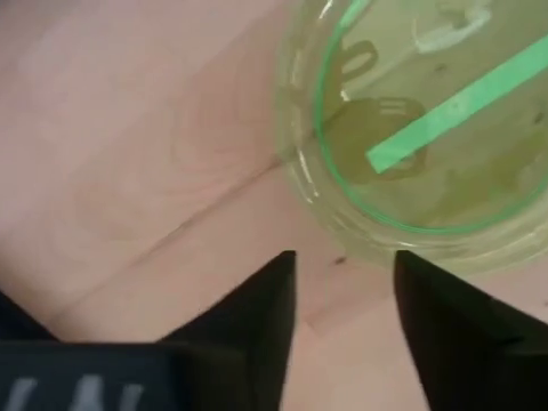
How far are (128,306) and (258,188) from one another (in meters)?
0.088

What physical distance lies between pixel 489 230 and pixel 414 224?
0.120 feet

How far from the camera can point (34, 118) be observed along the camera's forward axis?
15.9 cm

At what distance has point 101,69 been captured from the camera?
151mm

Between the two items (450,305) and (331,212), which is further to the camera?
(331,212)

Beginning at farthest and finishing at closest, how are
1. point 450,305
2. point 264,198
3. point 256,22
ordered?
point 264,198 → point 256,22 → point 450,305

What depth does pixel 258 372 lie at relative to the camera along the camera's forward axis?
2.49 inches

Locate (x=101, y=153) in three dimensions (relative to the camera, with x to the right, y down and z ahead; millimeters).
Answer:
(-72, -22, 162)

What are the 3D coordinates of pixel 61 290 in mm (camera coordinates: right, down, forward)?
(-100, 40, 184)

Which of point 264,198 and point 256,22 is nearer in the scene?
point 256,22

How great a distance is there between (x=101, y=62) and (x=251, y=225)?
3.47 inches

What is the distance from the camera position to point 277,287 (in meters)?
0.080

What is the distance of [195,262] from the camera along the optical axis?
6.95 inches

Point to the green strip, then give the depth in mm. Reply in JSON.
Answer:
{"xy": [473, 97], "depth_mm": 147}

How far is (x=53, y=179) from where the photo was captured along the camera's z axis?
167mm

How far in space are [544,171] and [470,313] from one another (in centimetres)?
13.0

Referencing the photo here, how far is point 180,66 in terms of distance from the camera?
0.149 m

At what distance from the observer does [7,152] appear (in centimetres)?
16.4
